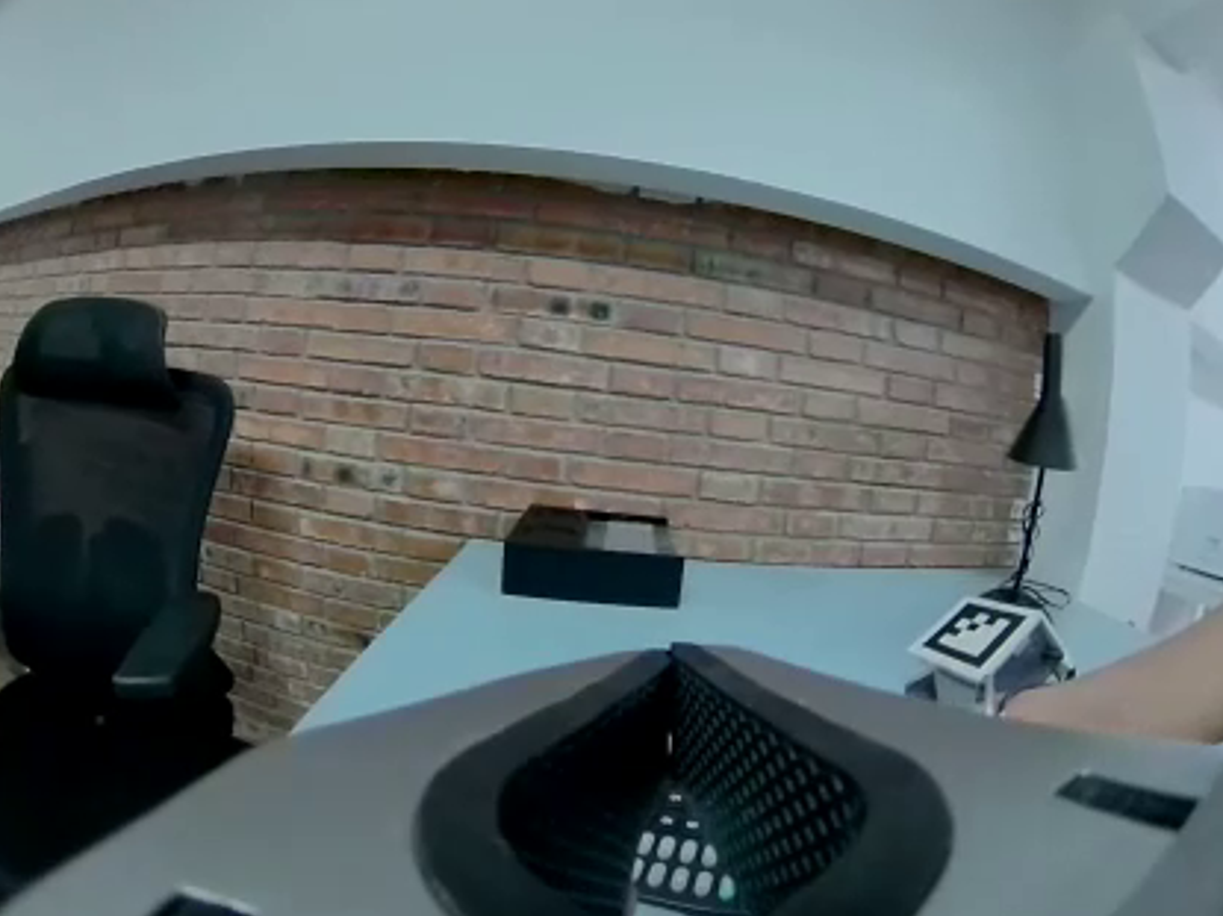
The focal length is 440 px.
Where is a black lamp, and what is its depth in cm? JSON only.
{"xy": [1044, 446], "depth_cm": 57.6}
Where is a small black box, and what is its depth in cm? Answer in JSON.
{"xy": [561, 552], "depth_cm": 56.9}
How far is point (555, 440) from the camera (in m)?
0.766
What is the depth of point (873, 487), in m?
0.840
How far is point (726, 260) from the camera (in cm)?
78.0
